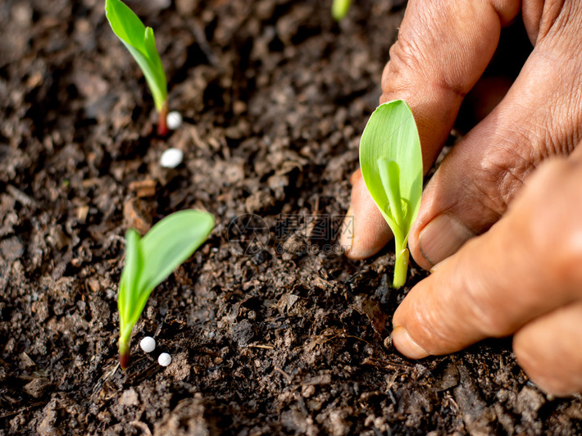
Edge to edge, the seedling sprout at <394, 174> spans 14 mm.
The breadth of the young plant stem at <400, 262> is about 4 mm.
The camera is separated from the seedling sprout at <394, 174> by 168 mm.
Lengthwise, the seedling sprout at <394, 174> comes in at around 44 mm.
